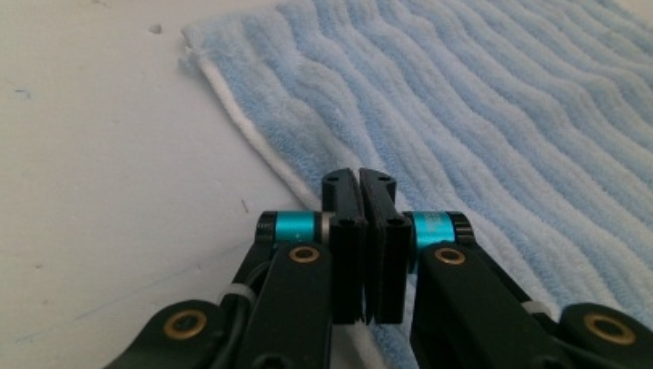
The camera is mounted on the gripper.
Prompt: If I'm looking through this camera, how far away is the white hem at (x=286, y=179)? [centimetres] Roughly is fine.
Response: around 12 cm

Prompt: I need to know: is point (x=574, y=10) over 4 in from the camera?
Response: yes

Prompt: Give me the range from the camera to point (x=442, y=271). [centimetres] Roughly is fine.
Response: around 7 cm

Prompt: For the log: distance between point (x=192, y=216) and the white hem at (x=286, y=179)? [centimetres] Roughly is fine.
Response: around 3 cm

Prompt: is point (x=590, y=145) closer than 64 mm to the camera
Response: no

